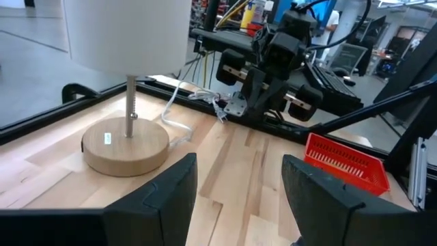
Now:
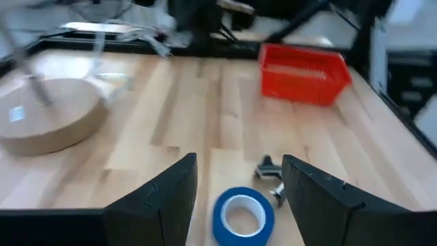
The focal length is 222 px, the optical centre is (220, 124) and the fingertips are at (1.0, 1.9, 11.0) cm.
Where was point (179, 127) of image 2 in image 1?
[225, 186]
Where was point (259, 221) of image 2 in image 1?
out of view
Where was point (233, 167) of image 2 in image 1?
[268, 238]
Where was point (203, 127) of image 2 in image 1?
[245, 192]
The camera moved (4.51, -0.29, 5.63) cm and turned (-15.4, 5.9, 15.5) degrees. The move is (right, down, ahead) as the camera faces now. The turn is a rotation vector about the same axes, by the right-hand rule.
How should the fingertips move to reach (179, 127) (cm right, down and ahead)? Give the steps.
In image 1: (225, 186)
Lens distortion: small
Corrected for the turn = (225, 186) rotated by (15.4, -5.9, -15.5) degrees = (210, 125)
Shift in x = 210 - 179 = 31 px
Pixels from centre = 210 - 220 = -10 px
Depth = (focal length · move right - pixels from centre · move ahead) / shift = (222 · 4.51 - (-10) · 5.63) / 31 = (1001.22 - (-56.3)) / 31 = 1057.52 / 31 = 34.1 cm
Right of the camera = (x - centre x) · depth / focal length = (179 - 220) · 34.1 / 222 = -6.3 cm
Down from the camera = (y - centre y) · depth / focal length = (127 - 124) · 34.1 / 222 = 0.5 cm
From the fingertips = (right, down, depth) - fingertips = (-6.3, 0.5, 34.1) - (1.0, 1.9, 11.0) = (-7.3, -1.4, 23.1) cm
Between the fingers? no
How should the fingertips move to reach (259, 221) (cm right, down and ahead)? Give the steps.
In image 1: out of view, so can't triangulate
Depth by eye ≈ 22.8 cm
Right of the camera = (x - centre x) · depth / focal length = (259 - 220) · 22.8 / 222 = 4.0 cm
Down from the camera = (y - centre y) · depth / focal length = (221 - 124) · 22.8 / 222 = 10.0 cm
From the fingertips = (right, down, depth) - fingertips = (4.0, 10.0, 22.8) - (1.0, 1.9, 11.0) = (3.0, 8.1, 11.8) cm
Between the fingers? no
